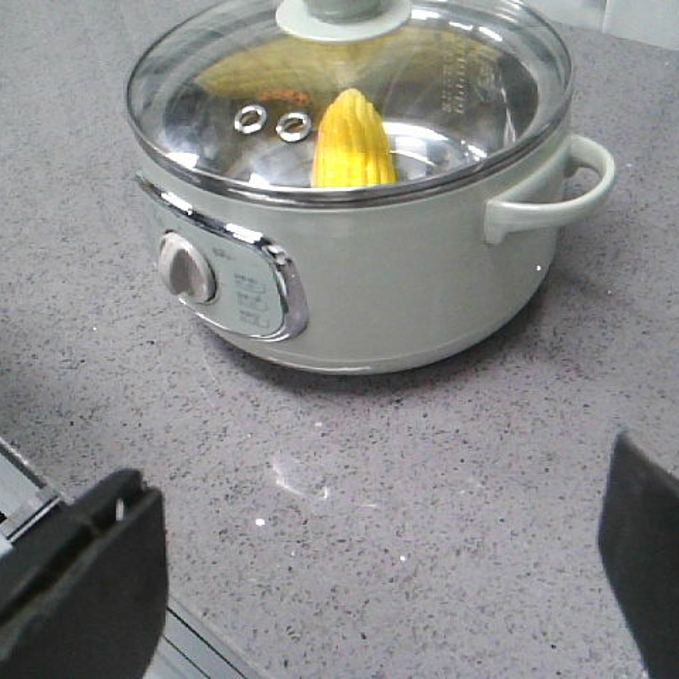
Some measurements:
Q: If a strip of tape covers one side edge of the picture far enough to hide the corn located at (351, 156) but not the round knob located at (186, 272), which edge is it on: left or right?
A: right
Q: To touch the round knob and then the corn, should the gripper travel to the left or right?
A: right
